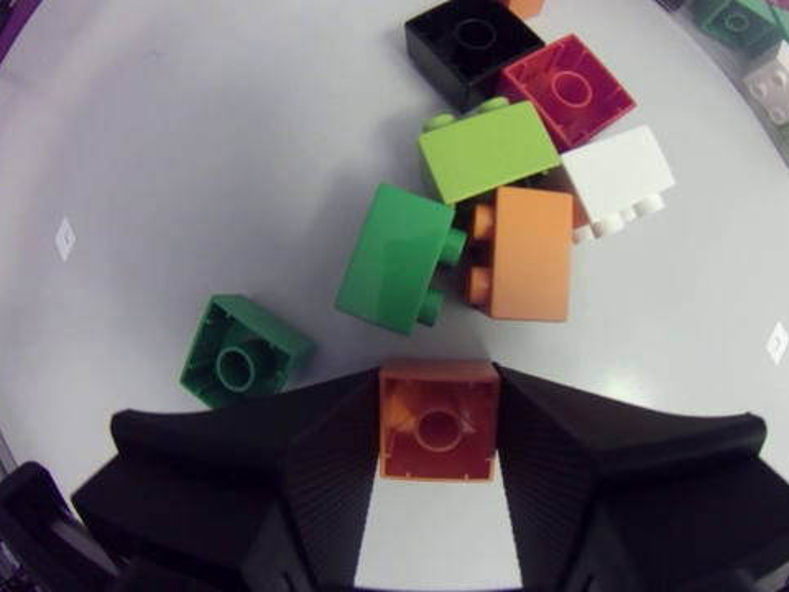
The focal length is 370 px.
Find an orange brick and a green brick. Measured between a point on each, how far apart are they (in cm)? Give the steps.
Orange brick: pixel (438, 423), depth ≈ 9.0 cm
Green brick: pixel (398, 257), depth ≈ 8.5 cm
Difference in the image plane ≈ 4.3 cm
Depth difference = 9.0 - 8.5 = 0.5 cm
Total distance = √(difference in the image plane² + depth difference²) = √(4.3² + 0.5²) = 4.3 cm
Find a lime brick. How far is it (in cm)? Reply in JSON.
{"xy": [489, 148], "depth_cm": 8.6}
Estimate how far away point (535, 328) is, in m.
0.117
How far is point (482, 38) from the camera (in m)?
0.102
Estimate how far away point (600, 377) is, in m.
0.118
